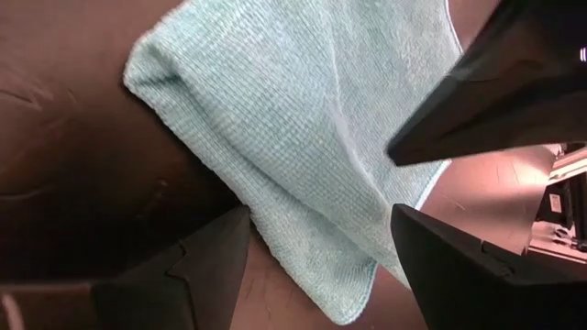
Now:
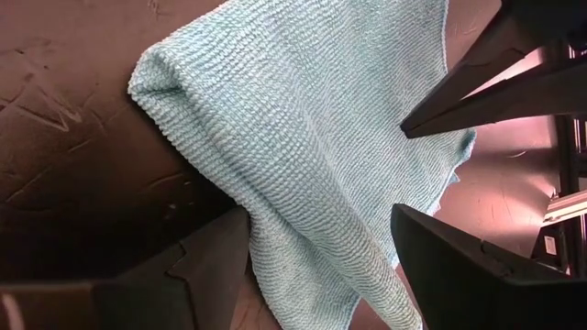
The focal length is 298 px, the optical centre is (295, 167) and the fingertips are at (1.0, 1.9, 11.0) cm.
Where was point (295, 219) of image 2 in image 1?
[305, 197]
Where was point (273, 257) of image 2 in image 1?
[286, 233]
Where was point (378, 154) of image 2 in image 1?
[386, 118]
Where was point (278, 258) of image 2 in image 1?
[291, 234]
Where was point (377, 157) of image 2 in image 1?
[386, 121]
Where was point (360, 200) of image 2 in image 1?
[374, 165]
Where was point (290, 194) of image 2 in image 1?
[297, 175]
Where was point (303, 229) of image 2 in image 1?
[313, 205]
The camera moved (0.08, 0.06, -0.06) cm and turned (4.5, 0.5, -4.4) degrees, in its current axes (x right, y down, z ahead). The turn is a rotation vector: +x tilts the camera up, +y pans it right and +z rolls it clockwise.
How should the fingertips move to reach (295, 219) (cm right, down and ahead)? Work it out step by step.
Same point in image 1: (305, 197)
Lens distortion: small
With the camera's turn undone = (305, 197) rotated by (-4.5, -0.5, 4.4) degrees = (299, 221)
Parallax in x = 299 - 295 = 4 px, too small to triangulate
Depth ≈ 10.6 cm
Right of the camera = (x - centre x) * depth / focal length = (295 - 295) * 10.6 / 298 = 0.0 cm
Down from the camera = (y - centre y) * depth / focal length = (219 - 167) * 10.6 / 298 = 1.8 cm
Offset = (right, down, depth) - fingertips = (0.0, 1.8, 10.6) - (1.0, 1.9, 11.0) = (-1.0, -0.1, -0.4) cm
Between the fingers? yes
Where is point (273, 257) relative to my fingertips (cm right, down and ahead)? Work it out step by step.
Same point in image 1: (286, 233)
Lens distortion: small
With the camera's turn undone = (286, 233) rotated by (-4.5, -0.5, 4.4) degrees = (277, 257)
Parallax in x = 277 - 273 = 4 px, too small to triangulate
Depth ≈ 11.0 cm
Right of the camera = (x - centre x) * depth / focal length = (273 - 295) * 11.0 / 298 = -0.8 cm
Down from the camera = (y - centre y) * depth / focal length = (257 - 167) * 11.0 / 298 = 3.3 cm
Offset = (right, down, depth) - fingertips = (-0.8, 3.3, 11.0) - (1.0, 1.9, 11.0) = (-1.8, 1.4, 0.0) cm
Between the fingers? maybe
